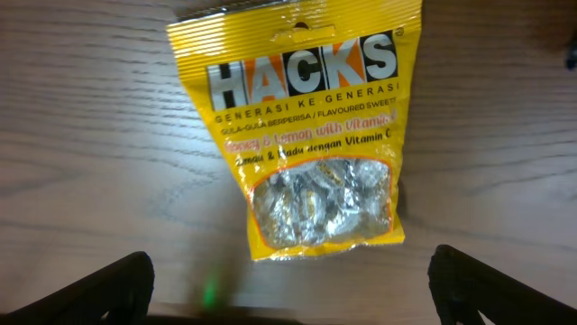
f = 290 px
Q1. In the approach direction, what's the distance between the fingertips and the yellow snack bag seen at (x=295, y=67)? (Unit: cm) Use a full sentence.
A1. Depth-wise, along the approach, the yellow snack bag seen at (x=295, y=67) lies in front of the fingers by 6.6 cm.

